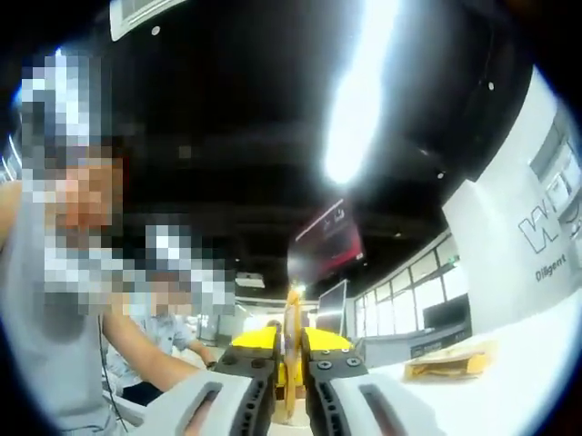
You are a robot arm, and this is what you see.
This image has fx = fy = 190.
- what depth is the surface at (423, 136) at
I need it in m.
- About 1.71 m.
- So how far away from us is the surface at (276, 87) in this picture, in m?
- About 1.46 m.
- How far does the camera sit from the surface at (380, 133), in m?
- About 1.77 m.
